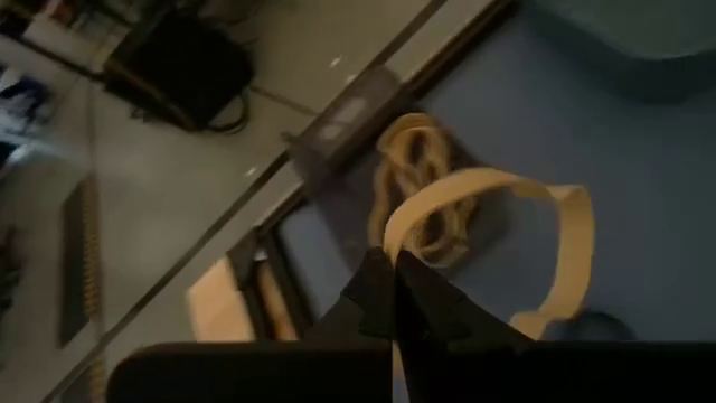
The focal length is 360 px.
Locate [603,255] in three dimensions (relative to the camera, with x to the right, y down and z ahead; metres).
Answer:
(0.188, 0.040, 0.277)

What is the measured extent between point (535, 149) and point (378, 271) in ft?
0.967

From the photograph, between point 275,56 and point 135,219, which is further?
point 135,219

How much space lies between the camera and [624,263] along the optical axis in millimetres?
269

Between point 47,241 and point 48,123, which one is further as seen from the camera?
point 48,123

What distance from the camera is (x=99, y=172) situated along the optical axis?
3.108m

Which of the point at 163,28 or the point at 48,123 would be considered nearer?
the point at 163,28

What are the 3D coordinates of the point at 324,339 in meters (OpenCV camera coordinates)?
(-0.006, 0.021, 0.057)

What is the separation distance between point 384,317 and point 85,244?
3.530 m

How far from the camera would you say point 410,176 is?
359 mm

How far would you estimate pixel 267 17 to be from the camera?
2339 millimetres

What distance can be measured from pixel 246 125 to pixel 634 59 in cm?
209.0

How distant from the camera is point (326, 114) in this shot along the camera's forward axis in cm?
39.3

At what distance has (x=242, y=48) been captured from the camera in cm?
227.6

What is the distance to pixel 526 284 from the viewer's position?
0.985 ft

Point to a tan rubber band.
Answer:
(476, 180)

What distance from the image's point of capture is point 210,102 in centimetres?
219.0

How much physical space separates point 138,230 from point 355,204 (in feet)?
8.355
